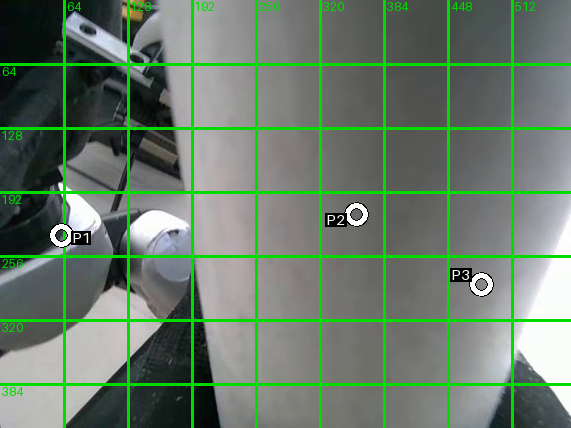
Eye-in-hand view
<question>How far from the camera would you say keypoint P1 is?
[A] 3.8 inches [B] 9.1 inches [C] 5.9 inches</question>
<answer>B</answer>
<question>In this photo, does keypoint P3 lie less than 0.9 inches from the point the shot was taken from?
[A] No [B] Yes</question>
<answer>A</answer>
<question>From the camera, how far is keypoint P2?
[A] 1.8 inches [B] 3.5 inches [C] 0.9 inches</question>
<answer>A</answer>
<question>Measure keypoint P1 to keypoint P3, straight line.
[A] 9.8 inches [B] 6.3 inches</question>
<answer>A</answer>
